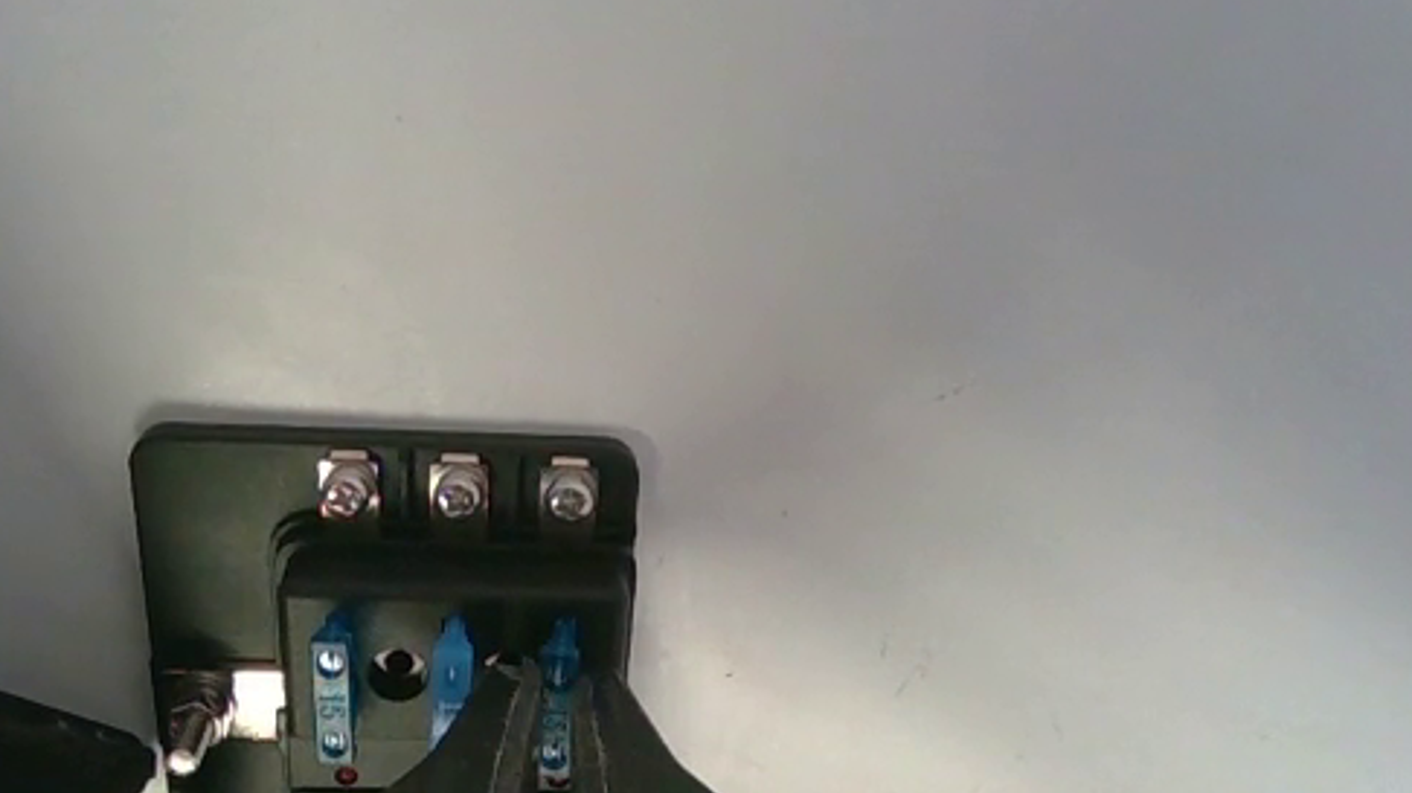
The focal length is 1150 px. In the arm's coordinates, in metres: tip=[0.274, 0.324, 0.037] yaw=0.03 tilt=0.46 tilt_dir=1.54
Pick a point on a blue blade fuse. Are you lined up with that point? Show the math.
Blue blade fuse: at (329, 649)
Spot straight below the gripper: (532, 647)
Offset right in the picture ≈ -0.028 m
Offset up in the picture ≈ 0.003 m
Picture right, in the arm's axes = (cos(yaw), sin(yaw)) = (cos(0.03), sin(0.03)) = (1.000, 0.030)
Picture up, in the arm's axes = (-sin(yaw), cos(yaw)) = (-0.030, 1.000)
Move = offset right · picture right + offset up · picture up = -0.028 · (1.000, 0.030) + 0.003 · (-0.030, 1.000) = (-0.028, 0.002) m
New position = tip + move = (0.274, 0.324) + (-0.028, 0.002) = (0.246, 0.326) m
Length of the move = √((-0.028)² + 0.002²) = 0.028 m
Lined up (within 0.02 m)? 0.028 ≥ 0.02, so no
